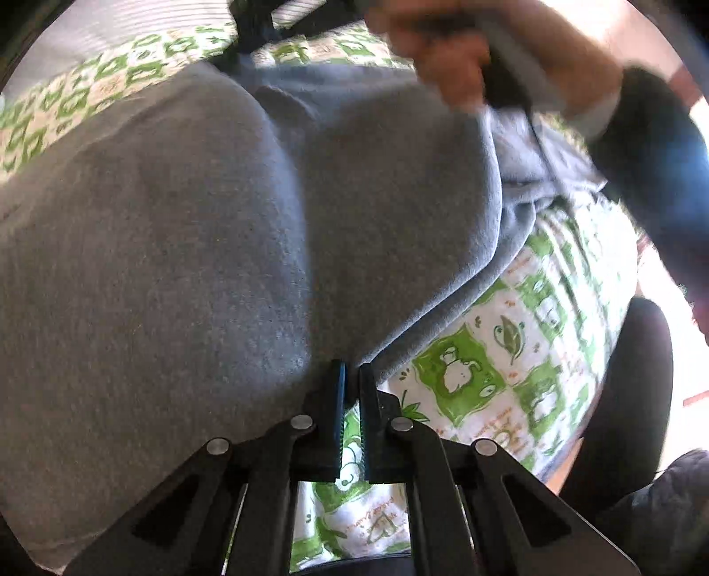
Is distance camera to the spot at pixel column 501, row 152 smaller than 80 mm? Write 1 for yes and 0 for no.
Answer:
0
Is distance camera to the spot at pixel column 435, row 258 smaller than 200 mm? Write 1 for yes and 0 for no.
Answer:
1
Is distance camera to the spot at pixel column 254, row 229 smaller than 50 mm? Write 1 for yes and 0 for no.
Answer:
0
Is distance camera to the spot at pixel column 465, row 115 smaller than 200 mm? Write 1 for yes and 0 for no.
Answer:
1
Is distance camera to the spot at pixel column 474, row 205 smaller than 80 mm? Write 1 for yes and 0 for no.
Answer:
0
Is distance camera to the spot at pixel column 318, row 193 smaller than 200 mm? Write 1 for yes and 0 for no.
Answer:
1
